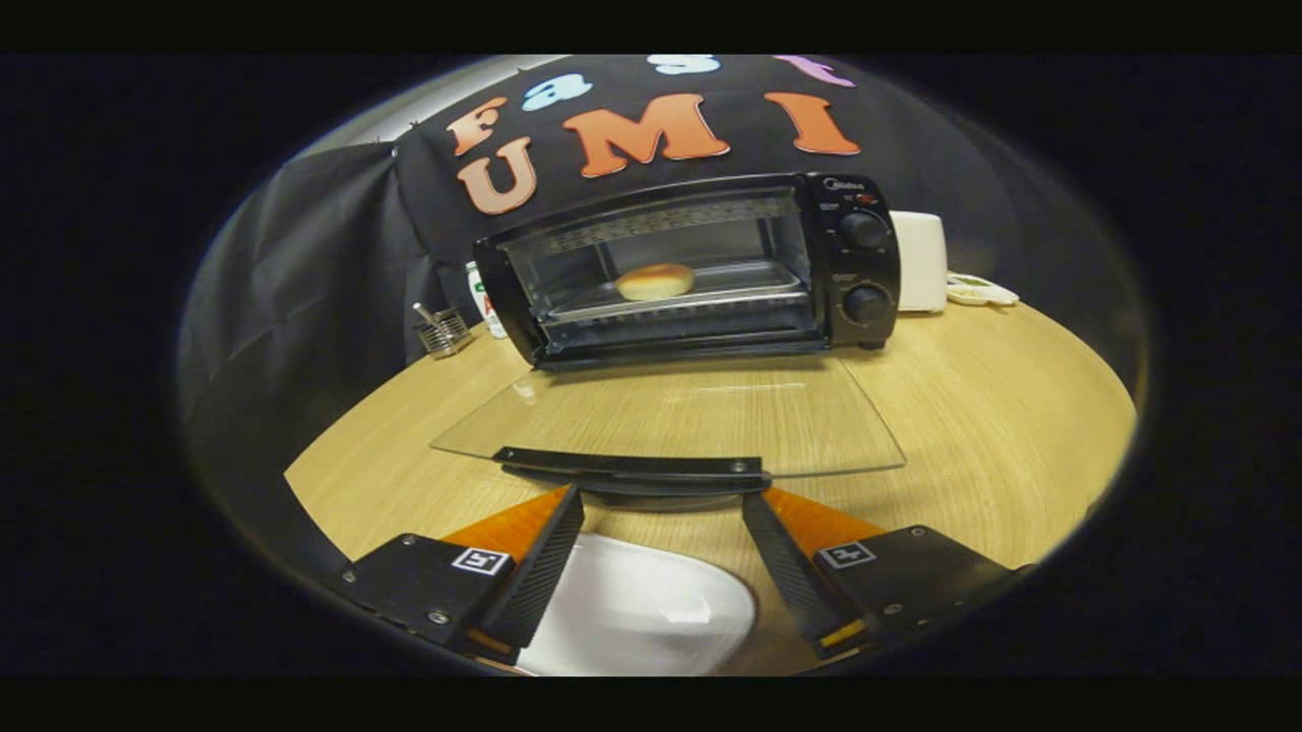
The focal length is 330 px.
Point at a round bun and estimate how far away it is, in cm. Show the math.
Pixel: (656, 282)
Opposite edges: (615, 288), (694, 277)
Size in pixels = sqrt((694 - 615)^2 + (288 - 277)^2) = 80 px
True size: about 7.8 cm
Distance = focal length * true size / size in pixels = 330 * 7.8 / 80 = 32.2 cm
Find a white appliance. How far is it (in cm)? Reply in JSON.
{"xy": [922, 258], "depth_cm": 27.3}
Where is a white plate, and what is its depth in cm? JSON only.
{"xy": [642, 609], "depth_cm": 11.2}
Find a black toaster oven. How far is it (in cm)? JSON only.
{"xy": [860, 267], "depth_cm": 21.1}
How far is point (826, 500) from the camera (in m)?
0.15
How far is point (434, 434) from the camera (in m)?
0.31
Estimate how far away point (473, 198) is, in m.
0.78
